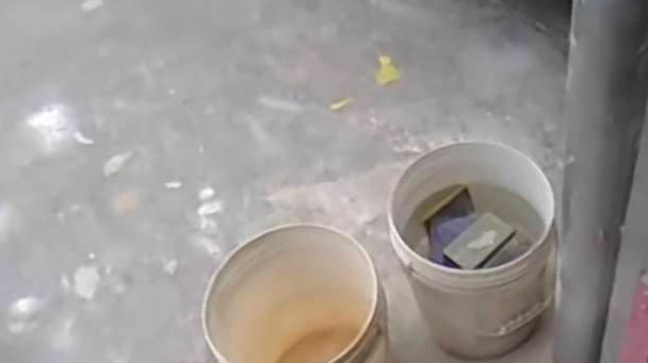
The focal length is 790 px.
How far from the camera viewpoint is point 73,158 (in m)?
2.019

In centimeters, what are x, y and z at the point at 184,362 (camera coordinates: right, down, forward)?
(-27.0, 36.4, 164.5)

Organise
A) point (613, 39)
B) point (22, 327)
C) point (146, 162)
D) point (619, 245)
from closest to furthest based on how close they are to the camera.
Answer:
point (613, 39) → point (619, 245) → point (22, 327) → point (146, 162)

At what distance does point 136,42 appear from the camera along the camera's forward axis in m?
2.216

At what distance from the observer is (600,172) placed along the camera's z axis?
96.5 centimetres

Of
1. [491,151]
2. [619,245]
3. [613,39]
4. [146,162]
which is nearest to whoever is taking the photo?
[613,39]

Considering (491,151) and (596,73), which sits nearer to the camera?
(596,73)

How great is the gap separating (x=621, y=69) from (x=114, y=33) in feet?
5.532

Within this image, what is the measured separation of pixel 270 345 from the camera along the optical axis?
1.477 m

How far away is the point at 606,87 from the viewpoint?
33.42 inches

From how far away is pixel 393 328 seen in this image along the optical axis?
61.21 inches

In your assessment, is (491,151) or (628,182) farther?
(491,151)

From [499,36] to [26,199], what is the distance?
3.962 feet

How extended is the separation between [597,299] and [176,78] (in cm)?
130.9

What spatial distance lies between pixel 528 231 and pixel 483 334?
212mm

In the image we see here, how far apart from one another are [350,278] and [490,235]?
27.6 cm

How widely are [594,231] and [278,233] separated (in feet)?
1.839

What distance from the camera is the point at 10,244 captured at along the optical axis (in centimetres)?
191.3

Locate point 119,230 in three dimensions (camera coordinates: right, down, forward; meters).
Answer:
(-0.444, 0.113, 1.881)

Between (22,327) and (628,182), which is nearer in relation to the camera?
(628,182)

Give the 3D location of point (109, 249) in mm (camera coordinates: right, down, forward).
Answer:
(-461, 154, 1858)

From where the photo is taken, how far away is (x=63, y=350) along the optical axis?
173.0 cm

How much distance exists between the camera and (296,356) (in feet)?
5.025
